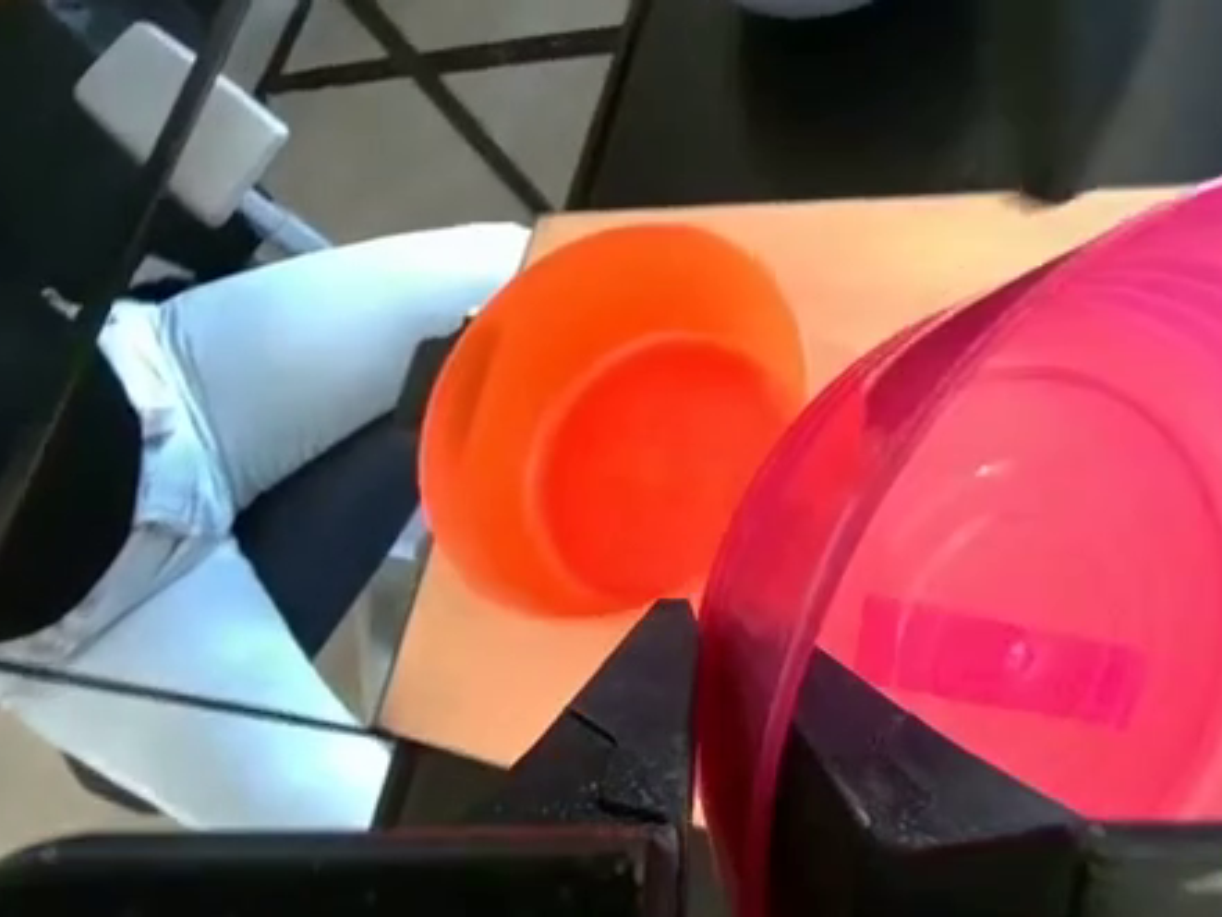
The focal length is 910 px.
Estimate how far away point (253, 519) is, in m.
0.84
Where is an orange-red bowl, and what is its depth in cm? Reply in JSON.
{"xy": [599, 416], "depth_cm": 29.6}
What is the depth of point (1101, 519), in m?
0.14
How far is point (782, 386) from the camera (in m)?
0.27
